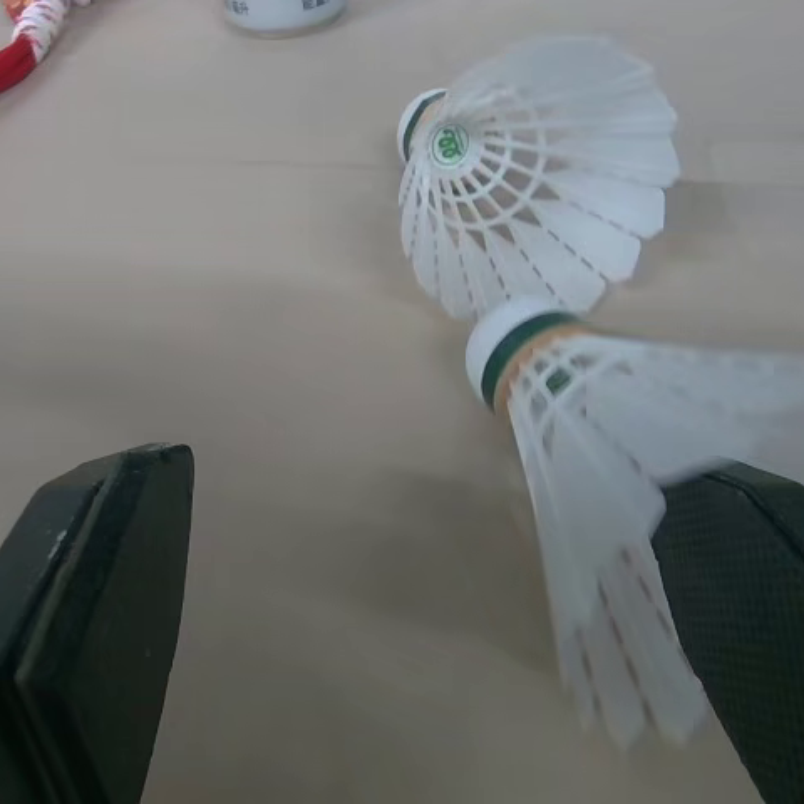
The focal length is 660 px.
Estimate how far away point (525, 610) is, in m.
0.102
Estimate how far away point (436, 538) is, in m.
0.112
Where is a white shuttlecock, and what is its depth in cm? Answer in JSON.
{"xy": [540, 163], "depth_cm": 15.8}
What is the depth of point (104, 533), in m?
0.067
